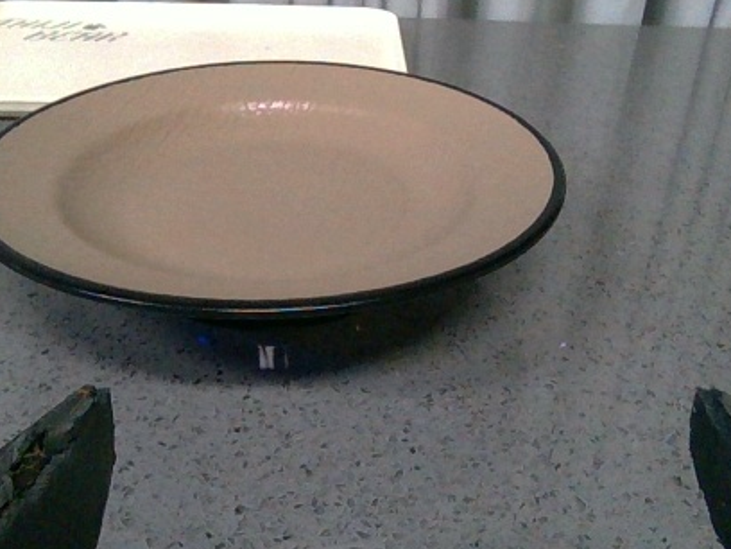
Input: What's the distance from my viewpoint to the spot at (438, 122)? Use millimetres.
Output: The depth is 327 mm.
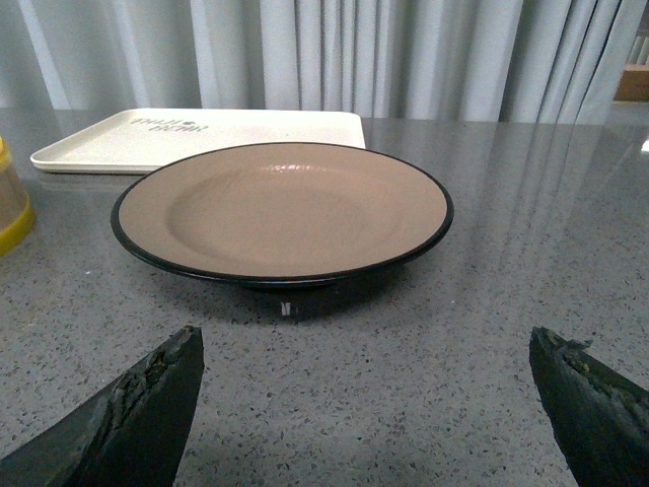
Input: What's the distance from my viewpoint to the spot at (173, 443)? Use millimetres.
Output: The depth is 87 mm.
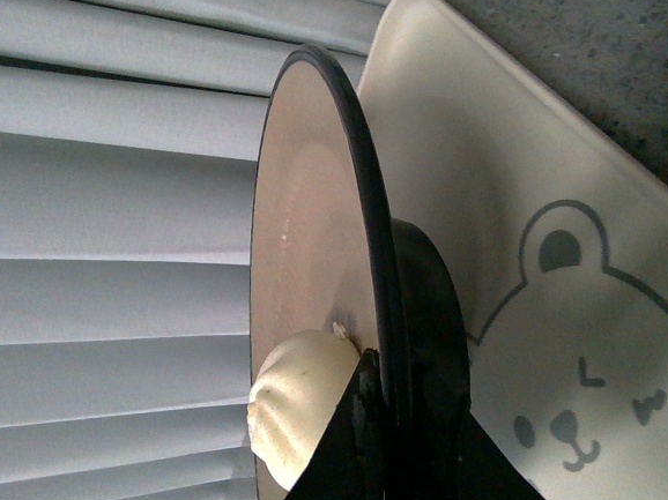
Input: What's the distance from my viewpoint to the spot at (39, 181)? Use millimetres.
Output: The depth is 329 mm.
